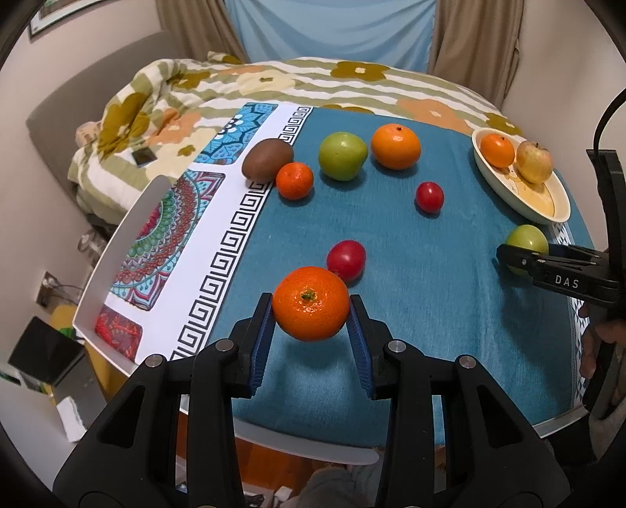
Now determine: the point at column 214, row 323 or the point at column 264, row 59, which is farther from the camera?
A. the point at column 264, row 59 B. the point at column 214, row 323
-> A
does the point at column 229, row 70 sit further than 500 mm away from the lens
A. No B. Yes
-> B
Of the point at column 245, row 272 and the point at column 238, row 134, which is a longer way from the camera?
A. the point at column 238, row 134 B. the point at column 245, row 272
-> A
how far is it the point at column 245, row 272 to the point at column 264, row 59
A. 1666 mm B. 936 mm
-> A
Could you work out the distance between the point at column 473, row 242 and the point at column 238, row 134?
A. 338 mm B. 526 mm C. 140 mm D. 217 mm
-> A
